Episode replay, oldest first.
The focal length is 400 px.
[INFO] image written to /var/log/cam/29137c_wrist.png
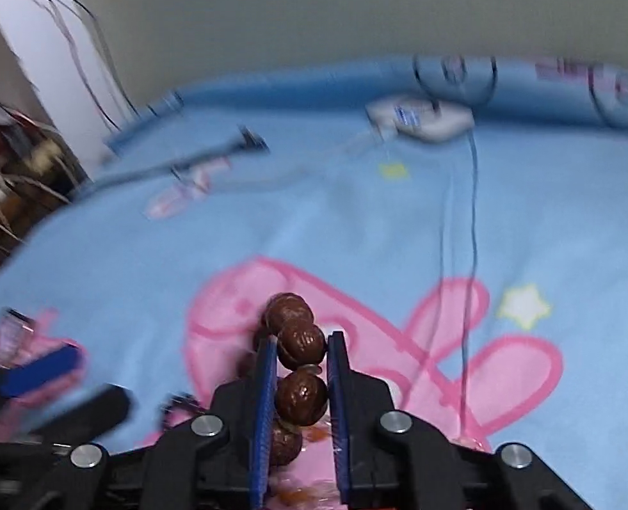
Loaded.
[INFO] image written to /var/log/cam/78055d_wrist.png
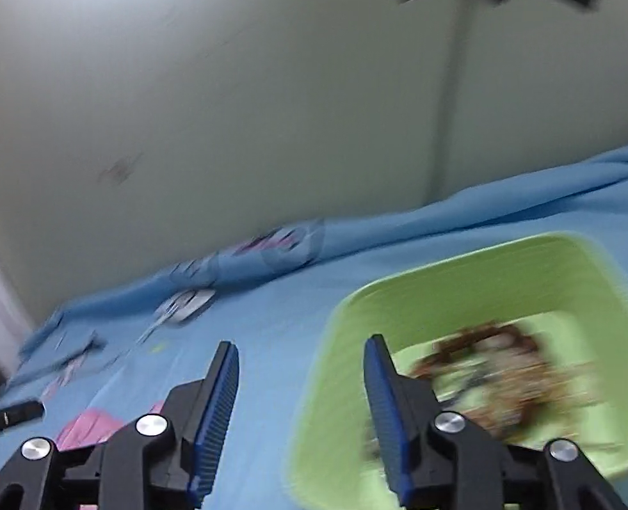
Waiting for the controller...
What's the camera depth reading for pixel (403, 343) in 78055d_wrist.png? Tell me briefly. 27.3 centimeters or so.
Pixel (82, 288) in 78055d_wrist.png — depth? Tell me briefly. Depth: 64.4 centimeters.
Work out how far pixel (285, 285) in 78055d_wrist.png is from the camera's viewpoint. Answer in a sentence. The depth is 43.3 centimeters.
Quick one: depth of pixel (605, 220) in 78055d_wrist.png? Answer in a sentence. It's roughly 27.5 centimeters from the lens.
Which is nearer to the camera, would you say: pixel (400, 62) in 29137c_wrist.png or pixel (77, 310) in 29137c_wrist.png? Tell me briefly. Should be pixel (77, 310) in 29137c_wrist.png.
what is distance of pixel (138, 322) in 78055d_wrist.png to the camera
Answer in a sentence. It's 54.0 centimeters away.
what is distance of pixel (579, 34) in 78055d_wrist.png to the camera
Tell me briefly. Roughly 27.3 centimeters.
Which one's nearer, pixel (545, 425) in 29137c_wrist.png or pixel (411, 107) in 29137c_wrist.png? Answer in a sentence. Pixel (545, 425) in 29137c_wrist.png is in front.
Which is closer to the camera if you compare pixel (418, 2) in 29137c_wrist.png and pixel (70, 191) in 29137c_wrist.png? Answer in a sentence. That would be pixel (418, 2) in 29137c_wrist.png.
